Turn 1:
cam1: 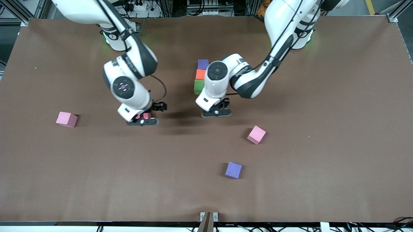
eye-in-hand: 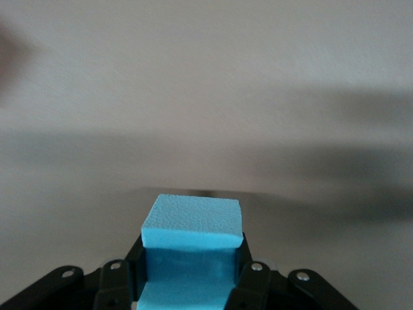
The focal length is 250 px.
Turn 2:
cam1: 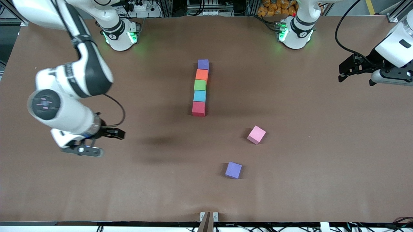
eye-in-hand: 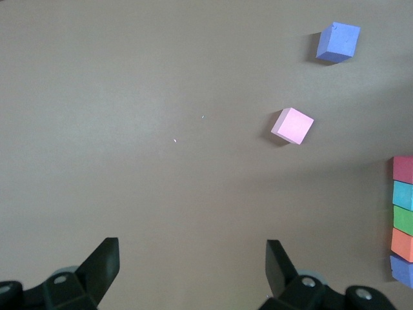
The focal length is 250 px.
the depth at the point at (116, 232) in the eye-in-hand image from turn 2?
0.64 meters, roughly.
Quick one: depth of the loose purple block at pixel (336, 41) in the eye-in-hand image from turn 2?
About 0.53 meters.
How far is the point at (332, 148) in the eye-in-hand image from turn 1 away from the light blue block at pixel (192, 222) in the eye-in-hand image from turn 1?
approx 0.15 meters
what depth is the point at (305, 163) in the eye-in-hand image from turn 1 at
Estimated at 0.23 meters.
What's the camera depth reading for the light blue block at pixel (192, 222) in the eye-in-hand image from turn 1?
Maybe 0.15 meters.
